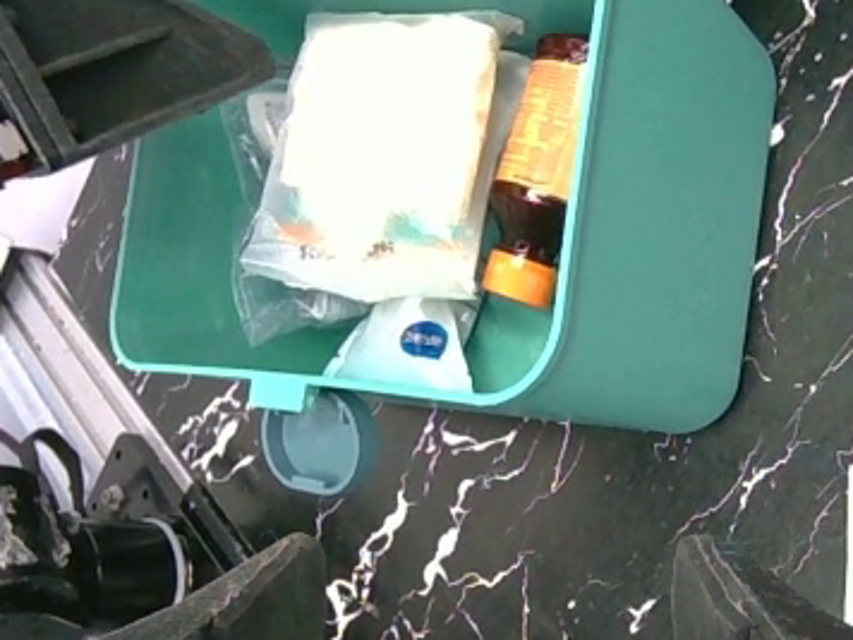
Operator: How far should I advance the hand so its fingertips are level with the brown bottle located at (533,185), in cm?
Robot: 21.5 centimetres
